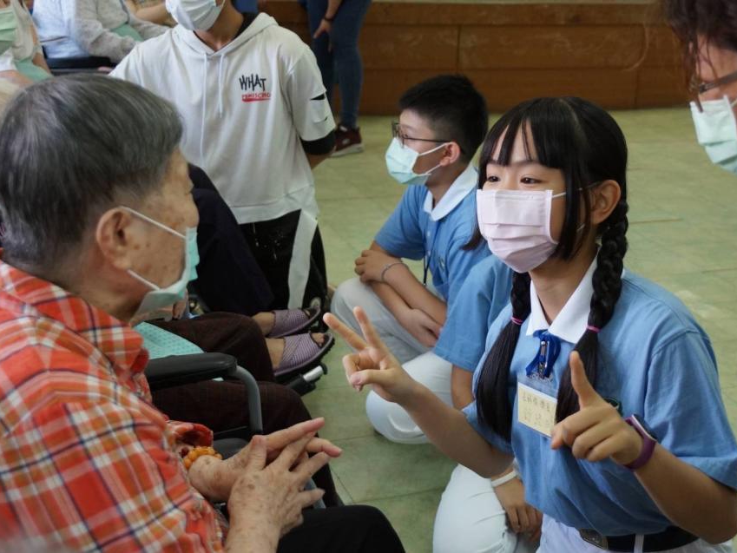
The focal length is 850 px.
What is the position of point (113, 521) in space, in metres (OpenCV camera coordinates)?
(-0.31, 0.30, 1.05)

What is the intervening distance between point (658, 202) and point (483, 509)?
3360mm

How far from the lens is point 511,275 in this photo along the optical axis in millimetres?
2085

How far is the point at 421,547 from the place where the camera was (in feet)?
7.14

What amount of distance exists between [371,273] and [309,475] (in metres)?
1.49

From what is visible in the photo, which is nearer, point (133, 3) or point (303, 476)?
point (303, 476)

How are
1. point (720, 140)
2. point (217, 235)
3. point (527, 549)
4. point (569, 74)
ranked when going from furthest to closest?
point (569, 74) → point (217, 235) → point (527, 549) → point (720, 140)

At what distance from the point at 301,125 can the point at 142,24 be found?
1.82 metres

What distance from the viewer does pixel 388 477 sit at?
2453 millimetres

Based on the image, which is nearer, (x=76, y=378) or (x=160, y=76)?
(x=76, y=378)

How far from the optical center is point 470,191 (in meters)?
2.52

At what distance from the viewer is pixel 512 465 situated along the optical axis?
2.14 metres

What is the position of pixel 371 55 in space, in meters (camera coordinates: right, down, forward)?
(0.02, -1.74, 6.72)

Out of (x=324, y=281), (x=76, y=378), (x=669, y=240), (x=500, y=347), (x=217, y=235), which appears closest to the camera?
(x=76, y=378)

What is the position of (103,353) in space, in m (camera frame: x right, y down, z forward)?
(-0.36, 0.11, 1.16)

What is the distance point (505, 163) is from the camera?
1545mm

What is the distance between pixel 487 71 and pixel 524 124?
18.8 ft

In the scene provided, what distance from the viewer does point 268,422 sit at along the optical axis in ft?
6.61

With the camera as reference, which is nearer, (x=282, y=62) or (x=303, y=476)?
(x=303, y=476)

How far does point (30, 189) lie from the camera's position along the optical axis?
1107 millimetres

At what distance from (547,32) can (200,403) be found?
233 inches

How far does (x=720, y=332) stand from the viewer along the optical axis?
329cm

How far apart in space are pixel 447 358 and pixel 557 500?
2.36 feet
